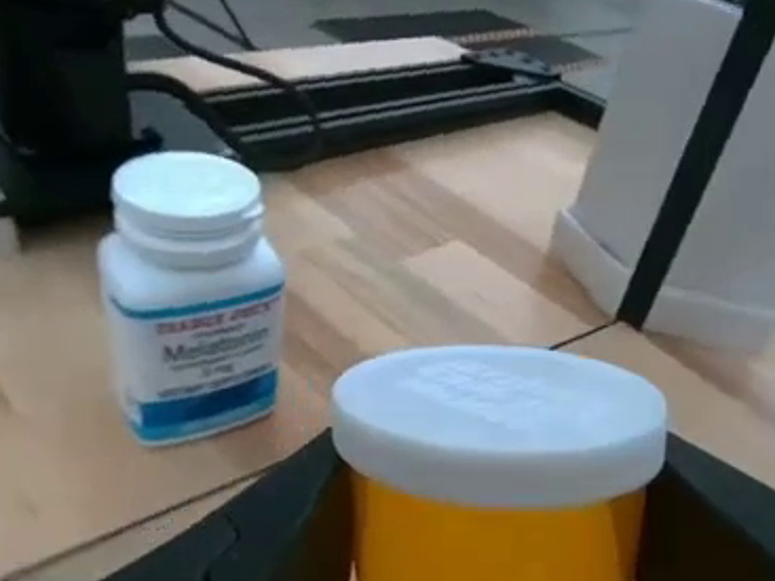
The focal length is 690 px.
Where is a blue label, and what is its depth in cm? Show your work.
Pixel: (205, 408)
Endpoints: (133, 428), (275, 392)
Size in the image = √((275 - 133)² + (428 - 392)²) = 146 px
Actual size ≈ 4.5 cm
Distance = focal length · actual size / size in the image = 690 · 4.5 / 146 = 21.3 cm
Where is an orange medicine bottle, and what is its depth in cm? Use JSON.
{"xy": [493, 535], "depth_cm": 7.9}
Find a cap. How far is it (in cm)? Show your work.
Pixel: (499, 429)
Endpoints: (332, 427), (664, 427)
Size in the image = 664 - 332 = 332 px
Actual size ≈ 4.1 cm
Distance = focal length · actual size / size in the image = 690 · 4.1 / 332 = 8.5 cm
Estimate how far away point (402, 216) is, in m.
0.36
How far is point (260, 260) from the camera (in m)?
0.21
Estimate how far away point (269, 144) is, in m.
0.38
